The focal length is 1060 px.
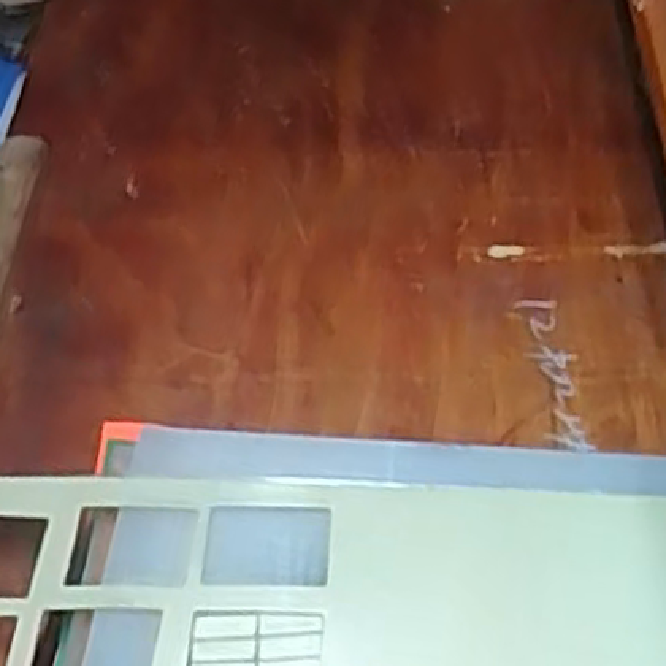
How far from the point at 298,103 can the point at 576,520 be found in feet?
1.167

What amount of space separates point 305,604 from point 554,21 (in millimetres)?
475

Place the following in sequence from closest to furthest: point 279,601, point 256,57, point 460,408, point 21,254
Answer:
point 279,601 < point 460,408 < point 21,254 < point 256,57

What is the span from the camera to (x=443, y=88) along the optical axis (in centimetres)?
70.5

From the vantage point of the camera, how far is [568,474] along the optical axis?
49.4 centimetres

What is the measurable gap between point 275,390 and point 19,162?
0.229 meters

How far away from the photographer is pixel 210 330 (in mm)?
604

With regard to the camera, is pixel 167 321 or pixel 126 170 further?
pixel 126 170

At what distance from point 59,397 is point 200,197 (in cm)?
15.4

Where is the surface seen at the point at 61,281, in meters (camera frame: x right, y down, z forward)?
(-0.158, -0.031, 0.627)

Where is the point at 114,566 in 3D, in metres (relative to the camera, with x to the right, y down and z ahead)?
(-0.095, 0.101, 0.483)

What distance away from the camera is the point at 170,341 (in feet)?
1.967

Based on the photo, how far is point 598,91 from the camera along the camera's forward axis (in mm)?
700

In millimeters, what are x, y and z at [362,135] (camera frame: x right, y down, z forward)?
(19, -130, 688)

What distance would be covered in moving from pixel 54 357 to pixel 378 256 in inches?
7.52

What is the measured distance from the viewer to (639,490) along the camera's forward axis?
489 mm

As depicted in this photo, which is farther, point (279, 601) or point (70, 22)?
point (70, 22)

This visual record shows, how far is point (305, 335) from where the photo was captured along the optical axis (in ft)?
1.954

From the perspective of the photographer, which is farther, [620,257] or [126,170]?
[126,170]

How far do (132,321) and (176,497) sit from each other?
0.452 ft

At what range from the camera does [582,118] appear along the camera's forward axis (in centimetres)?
68.7

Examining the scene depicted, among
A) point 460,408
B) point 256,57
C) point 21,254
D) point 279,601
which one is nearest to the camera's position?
point 279,601

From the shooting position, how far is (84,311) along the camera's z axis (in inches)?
23.92
